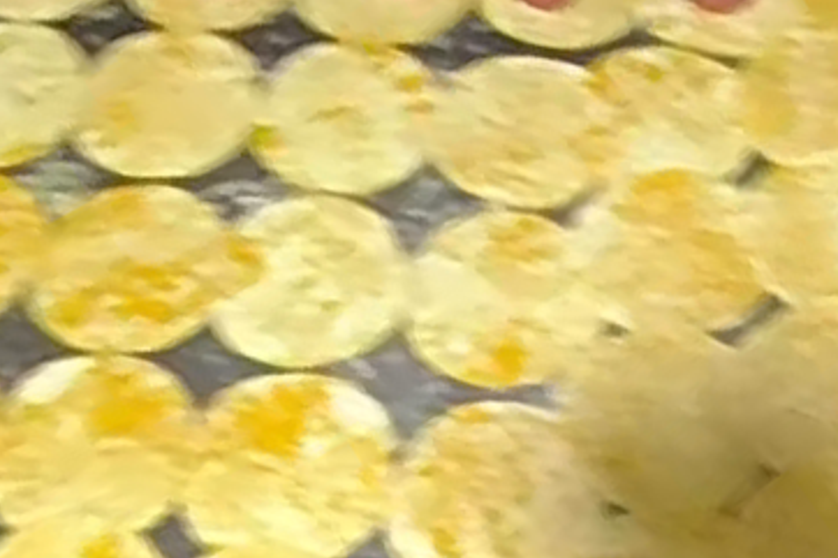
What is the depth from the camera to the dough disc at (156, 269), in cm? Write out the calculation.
Edges: (40, 266), (255, 266)
Actual span across the view ≈ 9.3 cm
Span in pixels = 255 - 40 = 215 px
Focal length ≈ 1530 px
Depth = focal length × actual span / span in pixels = 1530 × 9.3 / 215 = 66.2 cm
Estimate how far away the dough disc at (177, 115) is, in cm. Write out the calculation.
Edges: (80, 110), (256, 110)
Actual span across the view ≈ 8.0 cm
Span in pixels = 256 - 80 = 176 px
Depth = focal length × actual span / span in pixels = 1530 × 8.0 / 176 = 69.5 cm
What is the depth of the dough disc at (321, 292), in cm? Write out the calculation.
Edges: (215, 307), (405, 307)
Actual span across the view ≈ 8.1 cm
Span in pixels = 405 - 215 = 190 px
Depth = focal length × actual span / span in pixels = 1530 × 8.1 / 190 = 65.2 cm
